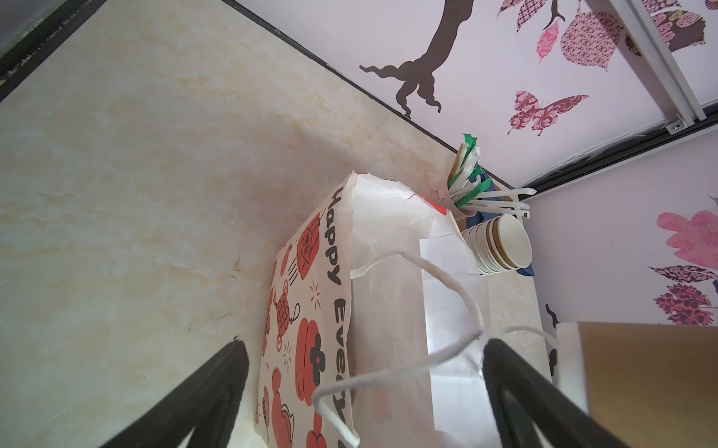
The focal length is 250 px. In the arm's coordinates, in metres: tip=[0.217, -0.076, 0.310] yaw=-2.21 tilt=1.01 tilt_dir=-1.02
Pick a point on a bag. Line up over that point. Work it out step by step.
Bag: at (342, 282)
Where the gripper would land: (246, 345)
Offset right in the image ≈ 0.018 m
Offset up in the image ≈ 0.037 m
Image right, in the arm's axes = (cos(yaw), sin(yaw)) = (cos(-2.21), sin(-2.21)) = (-0.597, -0.803)
Image up, in the arm's axes = (-sin(yaw), cos(yaw)) = (0.803, -0.597)
Move = offset right · image right + offset up · image up = 0.018 · (-0.597, -0.803) + 0.037 · (0.803, -0.597) = (0.019, -0.037) m
New position = tip + move = (0.217, -0.076) + (0.019, -0.037) = (0.236, -0.113) m
Length of the move = √(0.019² + (-0.037)²) = 0.042 m
Already lined up (within 0.02 m)? 0.042 ≥ 0.02, so no
